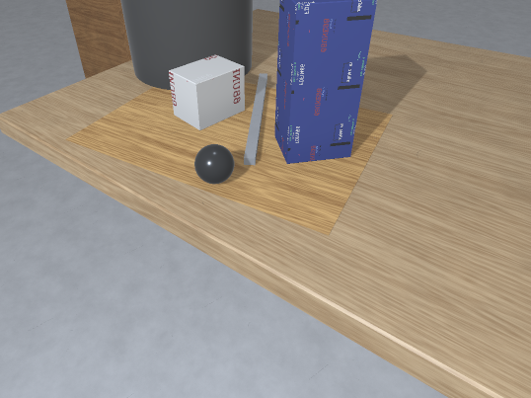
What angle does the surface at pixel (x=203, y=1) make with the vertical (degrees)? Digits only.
0
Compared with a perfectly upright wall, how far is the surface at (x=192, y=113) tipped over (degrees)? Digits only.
0
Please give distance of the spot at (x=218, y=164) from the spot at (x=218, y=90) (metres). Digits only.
0.135
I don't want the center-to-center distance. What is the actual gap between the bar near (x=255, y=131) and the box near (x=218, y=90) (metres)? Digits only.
0.012
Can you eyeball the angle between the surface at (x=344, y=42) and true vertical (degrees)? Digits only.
0
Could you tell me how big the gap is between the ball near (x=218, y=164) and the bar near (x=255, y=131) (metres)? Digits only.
0.021
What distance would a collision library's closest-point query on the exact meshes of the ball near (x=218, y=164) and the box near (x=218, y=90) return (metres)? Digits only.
0.080
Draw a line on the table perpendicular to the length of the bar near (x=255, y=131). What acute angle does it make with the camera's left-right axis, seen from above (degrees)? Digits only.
3
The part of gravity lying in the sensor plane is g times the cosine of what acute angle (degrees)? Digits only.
41
